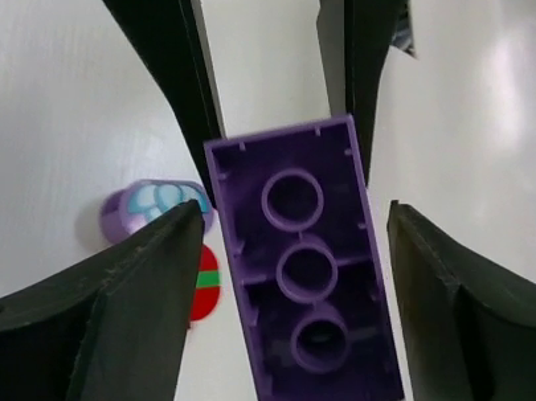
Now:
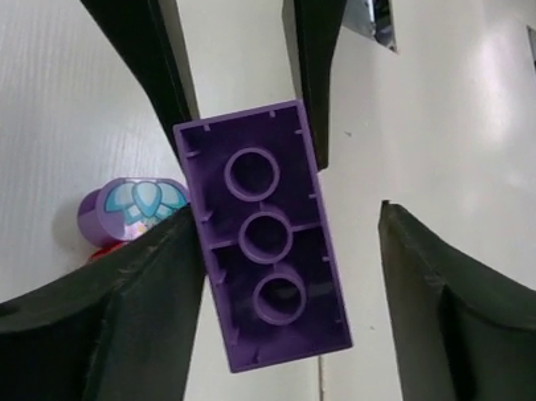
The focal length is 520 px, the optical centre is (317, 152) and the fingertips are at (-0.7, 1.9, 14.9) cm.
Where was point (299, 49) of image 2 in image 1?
[346, 55]
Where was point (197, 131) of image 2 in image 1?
[231, 151]
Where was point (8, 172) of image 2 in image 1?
[32, 171]
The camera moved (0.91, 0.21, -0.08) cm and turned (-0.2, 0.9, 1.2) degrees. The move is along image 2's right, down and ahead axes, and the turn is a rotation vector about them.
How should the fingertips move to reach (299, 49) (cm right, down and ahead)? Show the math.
In image 1: (346, 55)
Lens distortion: small
Without the rotation = (346, 55) rotated by (0.2, -0.9, -1.2) degrees = (336, 53)
Shift in x = 336 - 299 = 37 px
Pixels from centre = 336 - 317 = 19 px
Depth = (focal length · move right - pixels from centre · move ahead) / shift = (520 · 0.91 - 19 · (-0.08)) / 37 = (473.2 - (-1.52)) / 37 = 474.72 / 37 = 12.8 cm
Right of the camera = (x - centre x) · depth / focal length = (299 - 317) · 12.8 / 520 = -0.4 cm
Down from the camera = (y - centre y) · depth / focal length = (49 - 152) · 12.8 / 520 = -2.5 cm
Offset = (right, down, depth) - fingertips = (-0.4, -2.5, 12.8) - (-0.7, 1.9, 14.9) = (0.3, -4.4, -2.1) cm
Between the fingers? no
